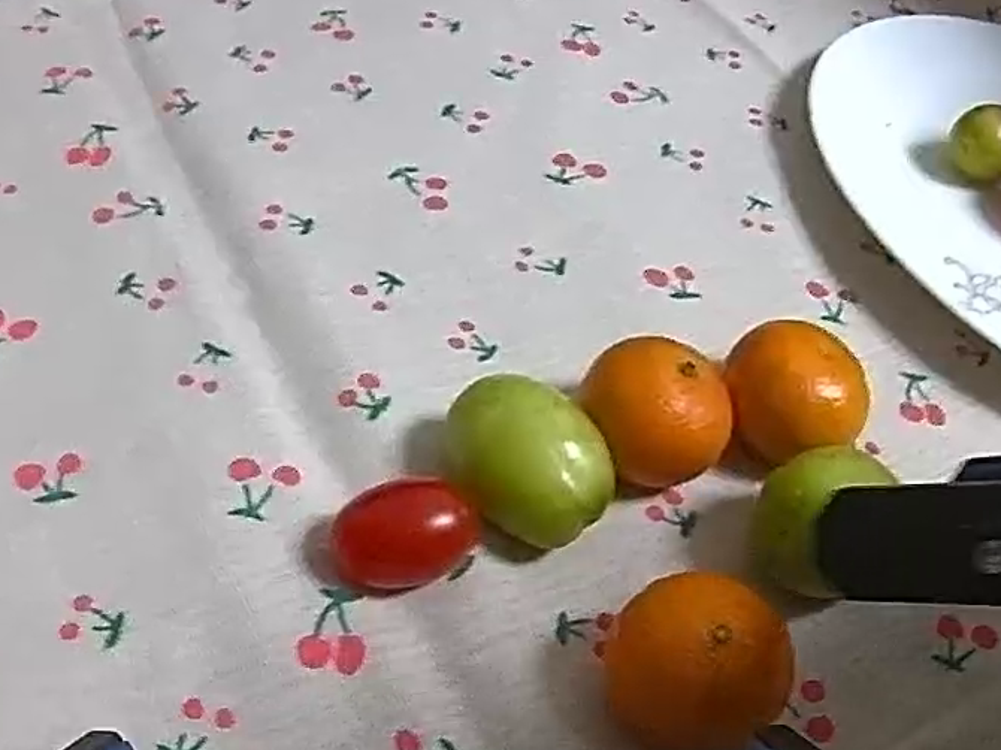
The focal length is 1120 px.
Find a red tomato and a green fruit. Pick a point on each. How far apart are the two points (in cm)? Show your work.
Red tomato: at (402, 534), depth ≈ 19.8 cm
Green fruit: at (526, 453), depth ≈ 20.2 cm
Gap in the image plane ≈ 2.7 cm
Depth gap = 20.2 − 19.8 = 0.4 cm
Distance = √(gap in the image plane² + depth gap²) = √(2.7² + 0.4²) = 2.7 cm
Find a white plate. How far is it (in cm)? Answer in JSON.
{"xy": [883, 103], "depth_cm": 31.5}
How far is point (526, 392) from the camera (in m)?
0.209
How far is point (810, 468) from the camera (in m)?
0.202
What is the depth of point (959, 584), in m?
0.156
